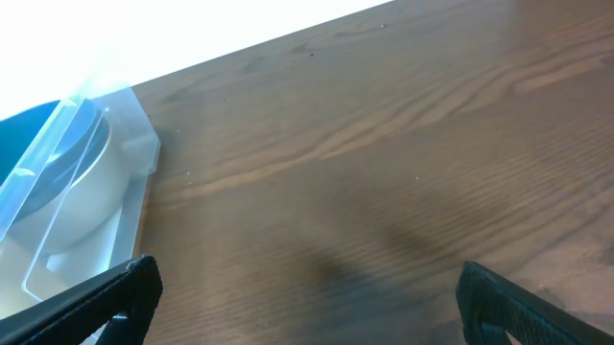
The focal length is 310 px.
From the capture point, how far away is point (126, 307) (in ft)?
0.265

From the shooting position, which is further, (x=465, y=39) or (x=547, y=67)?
(x=465, y=39)

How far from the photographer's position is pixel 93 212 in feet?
0.947

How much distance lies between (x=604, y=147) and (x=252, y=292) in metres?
0.308

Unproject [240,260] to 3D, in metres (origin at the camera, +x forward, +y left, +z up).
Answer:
(0.266, 0.055, -0.076)

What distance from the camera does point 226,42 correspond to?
22.26 inches

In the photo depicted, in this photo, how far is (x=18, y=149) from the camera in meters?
0.336

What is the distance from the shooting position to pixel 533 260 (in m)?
0.208

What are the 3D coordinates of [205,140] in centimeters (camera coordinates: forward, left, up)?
(40.5, 12.8, 4.0)

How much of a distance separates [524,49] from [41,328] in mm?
474

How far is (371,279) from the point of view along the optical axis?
0.744 feet

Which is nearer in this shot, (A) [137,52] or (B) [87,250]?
(B) [87,250]

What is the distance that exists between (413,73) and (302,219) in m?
0.245

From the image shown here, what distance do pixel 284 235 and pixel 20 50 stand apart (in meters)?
0.561

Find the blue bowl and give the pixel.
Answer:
(26,141)

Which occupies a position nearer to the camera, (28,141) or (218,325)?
(218,325)

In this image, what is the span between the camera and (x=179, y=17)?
52.3 centimetres

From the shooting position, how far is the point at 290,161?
33.6cm
